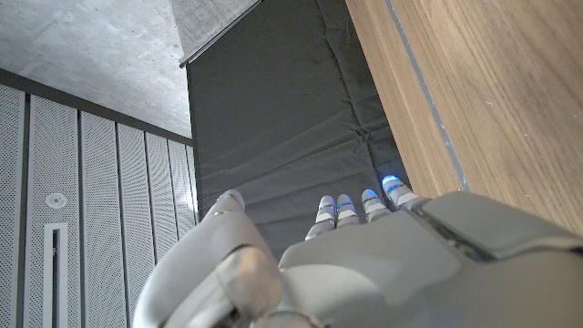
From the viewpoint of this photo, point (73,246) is 102.7 cm away.
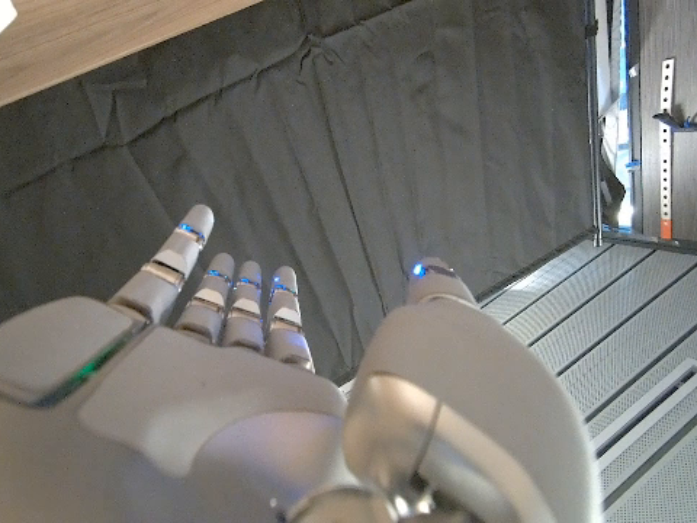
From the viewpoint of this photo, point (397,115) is 78.1 cm away.
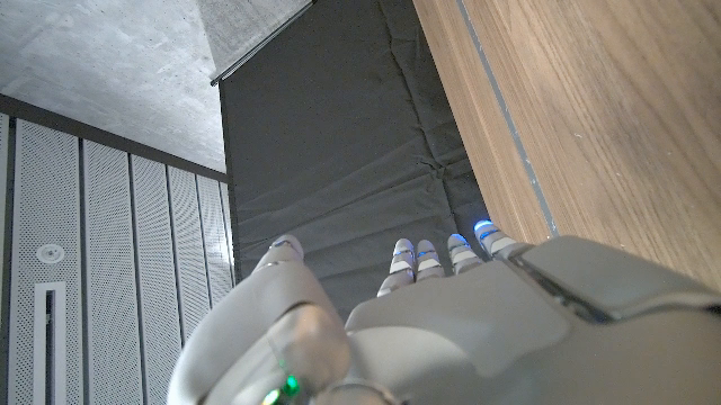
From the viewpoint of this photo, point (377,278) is 72.2 cm away.
